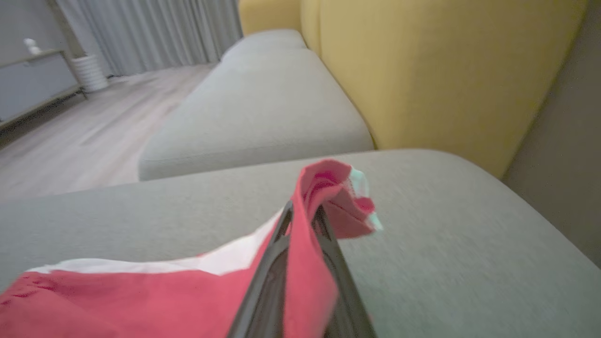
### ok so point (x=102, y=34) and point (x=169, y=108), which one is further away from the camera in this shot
point (x=102, y=34)

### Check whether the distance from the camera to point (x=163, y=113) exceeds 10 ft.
No.

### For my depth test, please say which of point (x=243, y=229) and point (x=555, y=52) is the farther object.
point (x=555, y=52)

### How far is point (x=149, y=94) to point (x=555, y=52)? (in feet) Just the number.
8.9

